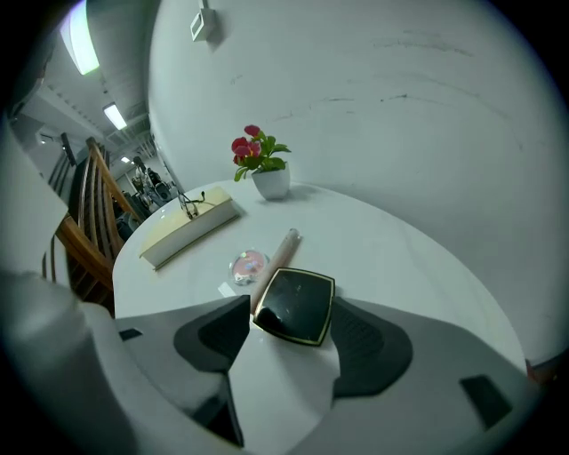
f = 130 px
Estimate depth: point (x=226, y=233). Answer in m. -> about 0.251 meters
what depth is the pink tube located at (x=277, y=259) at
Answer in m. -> about 0.165 meters
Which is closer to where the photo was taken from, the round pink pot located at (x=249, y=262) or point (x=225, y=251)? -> the round pink pot located at (x=249, y=262)
